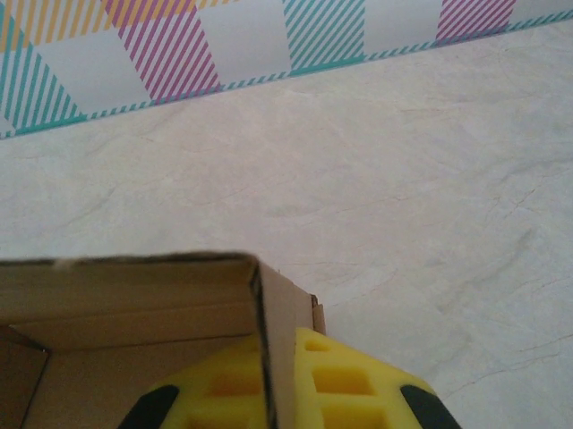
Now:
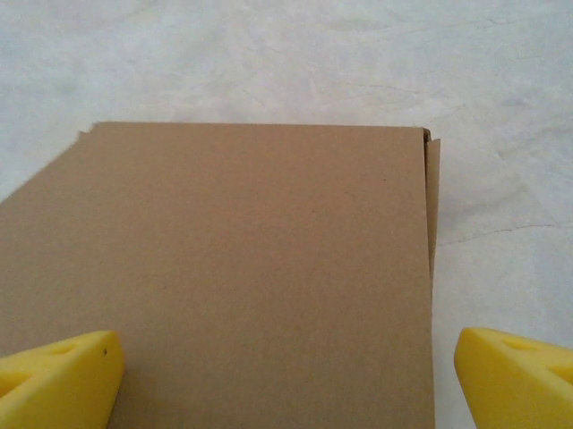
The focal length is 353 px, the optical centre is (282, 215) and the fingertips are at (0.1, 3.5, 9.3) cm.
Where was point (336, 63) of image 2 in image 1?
[280, 246]
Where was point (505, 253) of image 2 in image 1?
[479, 407]
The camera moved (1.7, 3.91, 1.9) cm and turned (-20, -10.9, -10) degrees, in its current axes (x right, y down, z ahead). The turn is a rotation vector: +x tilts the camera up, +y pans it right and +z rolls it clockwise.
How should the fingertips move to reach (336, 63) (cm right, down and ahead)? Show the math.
Match in image 1: (280, 246)
Lens distortion: small
Without the rotation = (280, 246) rotated by (20, 10.9, 10) degrees = (355, 126)
Disparity in y = 126 - 63 = 63 px
Pixels from centre = 126 - 215 = -89 px
Depth = (focal length · move down - pixels from centre · move ahead) / disparity = (353 · 3.91 - (-89) · 1.9) / 63 = (1380.23 - (-169.1)) / 63 = 1549.33 / 63 = 24.6 cm
Right of the camera = (x - centre x) · depth / focal length = (336 - 282) · 24.6 / 353 = 3.8 cm
Down from the camera = (y - centre y) · depth / focal length = (63 - 215) · 24.6 / 353 = -10.6 cm
From the fingertips = (right, down, depth) - fingertips = (3.8, -10.6, 24.6) - (0.1, 3.5, 9.3) = (3.7, -14.1, 15.3) cm
Between the fingers? no
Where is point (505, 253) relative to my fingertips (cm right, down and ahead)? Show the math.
Match in image 1: (479, 407)
Lens distortion: small
Without the rotation = (479, 407) rotated by (20, 10.9, 10) degrees = (515, 316)
Disparity in y = 316 - 253 = 63 px
Pixels from centre = 316 - 215 = 101 px
Depth = (focal length · move down - pixels from centre · move ahead) / disparity = (353 · 3.91 - 101 · 1.9) / 63 = (1380.23 - 191.9) / 63 = 1188.33 / 63 = 18.9 cm
Right of the camera ≈ 12.1 cm
Down from the camera ≈ 2.0 cm
From the fingertips = (right, down, depth) - fingertips = (12.1, 2.0, 18.9) - (0.1, 3.5, 9.3) = (12.0, -1.5, 9.6) cm
Between the fingers? no
